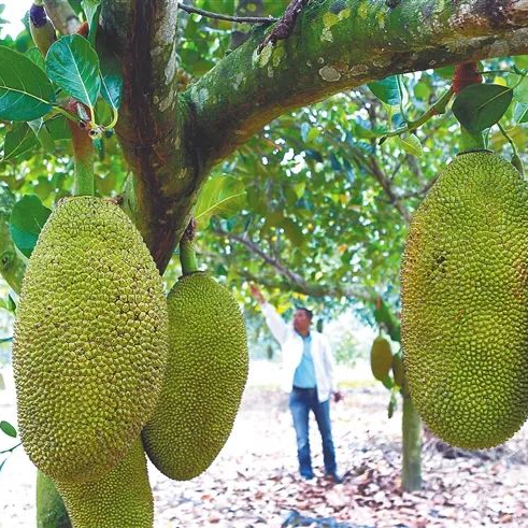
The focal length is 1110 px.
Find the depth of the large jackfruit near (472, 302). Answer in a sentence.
Along the camera's viewing axis, the large jackfruit near (472, 302) is 163 cm out.
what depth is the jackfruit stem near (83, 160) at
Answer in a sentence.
In this image, the depth of the jackfruit stem near (83, 160) is roughly 171 cm.
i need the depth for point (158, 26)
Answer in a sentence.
Relative to the camera, point (158, 26) sits at a depth of 168 cm.
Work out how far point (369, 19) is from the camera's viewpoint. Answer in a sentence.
In this image, the depth of point (369, 19) is roughly 164 cm.
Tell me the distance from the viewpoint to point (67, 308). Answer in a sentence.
In camera coordinates, point (67, 308) has a depth of 158 cm.
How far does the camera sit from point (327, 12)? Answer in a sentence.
The camera sees point (327, 12) at a depth of 168 cm.
